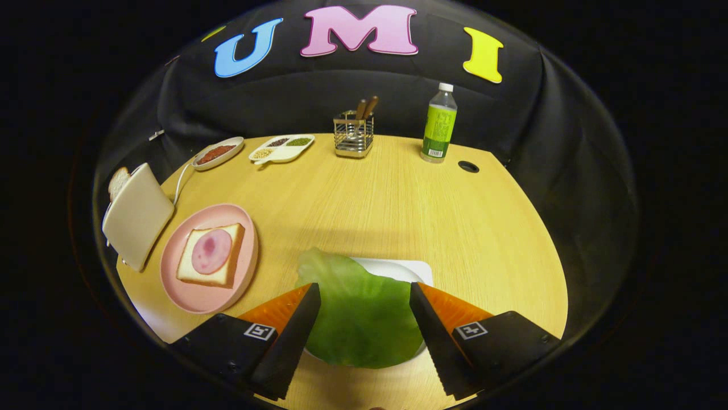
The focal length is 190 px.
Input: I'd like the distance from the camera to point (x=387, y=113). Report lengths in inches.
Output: 20.7
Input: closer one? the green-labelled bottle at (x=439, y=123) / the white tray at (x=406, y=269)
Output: white tray
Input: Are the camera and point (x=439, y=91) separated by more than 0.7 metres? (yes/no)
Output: No
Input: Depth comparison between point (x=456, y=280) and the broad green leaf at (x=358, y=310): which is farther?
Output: point (x=456, y=280)
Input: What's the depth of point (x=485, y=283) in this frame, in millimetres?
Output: 187
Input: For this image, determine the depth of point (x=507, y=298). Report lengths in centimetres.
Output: 16.5
